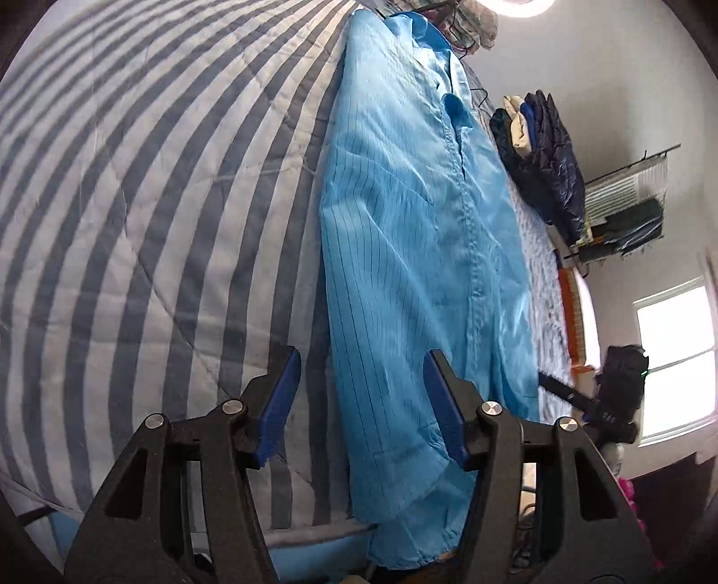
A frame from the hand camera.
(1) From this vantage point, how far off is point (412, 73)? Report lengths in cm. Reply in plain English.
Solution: The estimated depth of point (412, 73) from the camera is 28.2 centimeters.
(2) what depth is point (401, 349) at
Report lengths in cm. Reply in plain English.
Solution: The photo places point (401, 349) at a depth of 14.6 centimeters.
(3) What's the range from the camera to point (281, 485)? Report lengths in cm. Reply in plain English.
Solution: The photo places point (281, 485) at a depth of 9.5 centimeters.
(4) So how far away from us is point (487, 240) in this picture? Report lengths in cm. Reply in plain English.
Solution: The photo places point (487, 240) at a depth of 27.3 centimeters.
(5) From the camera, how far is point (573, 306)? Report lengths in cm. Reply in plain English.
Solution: The camera is separated from point (573, 306) by 149.8 centimeters.
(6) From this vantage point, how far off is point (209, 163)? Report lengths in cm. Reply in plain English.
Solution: In this image, the depth of point (209, 163) is roughly 11.3 centimeters.
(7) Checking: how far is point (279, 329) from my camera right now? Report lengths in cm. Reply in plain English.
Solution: The camera sees point (279, 329) at a depth of 11.8 centimeters.
